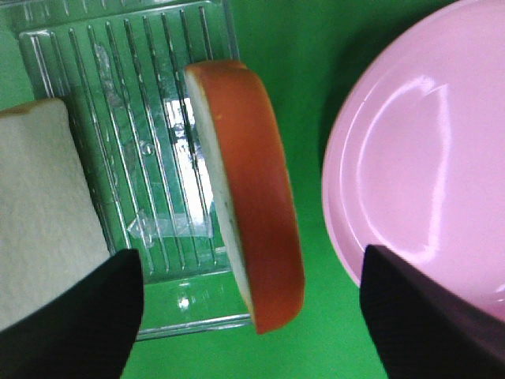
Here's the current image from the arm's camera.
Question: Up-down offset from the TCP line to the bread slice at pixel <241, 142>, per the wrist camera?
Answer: Up by 41 millimeters.

